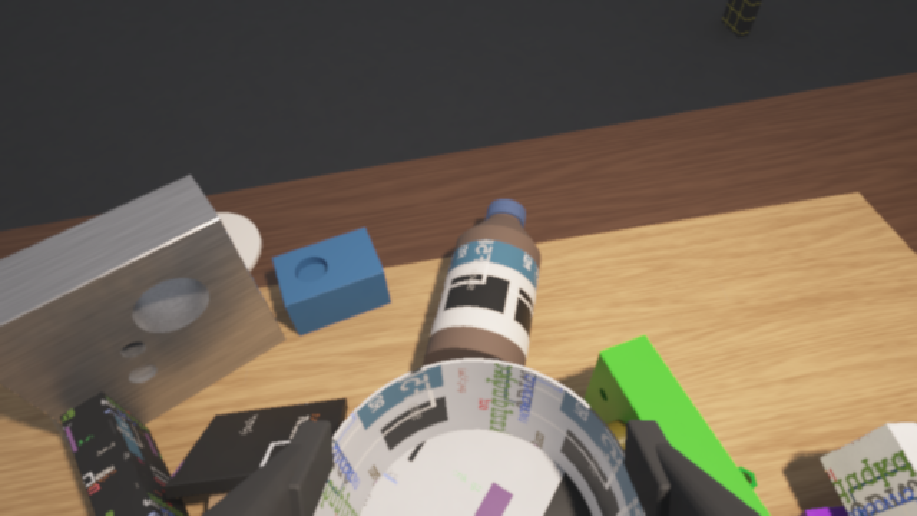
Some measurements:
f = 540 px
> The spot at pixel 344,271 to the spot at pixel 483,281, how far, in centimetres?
10 cm.
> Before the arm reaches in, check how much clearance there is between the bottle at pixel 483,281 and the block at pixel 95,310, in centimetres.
11 cm.
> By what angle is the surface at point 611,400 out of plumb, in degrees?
0°.
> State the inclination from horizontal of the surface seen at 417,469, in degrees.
0°.
